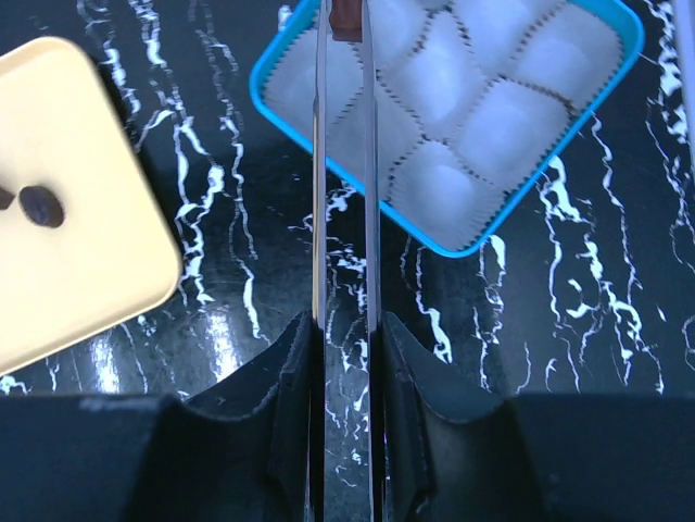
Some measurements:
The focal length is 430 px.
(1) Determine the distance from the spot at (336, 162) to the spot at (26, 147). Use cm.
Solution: 25.7
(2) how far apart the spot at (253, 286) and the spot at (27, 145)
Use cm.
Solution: 21.3
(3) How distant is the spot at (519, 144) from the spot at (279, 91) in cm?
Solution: 17.9
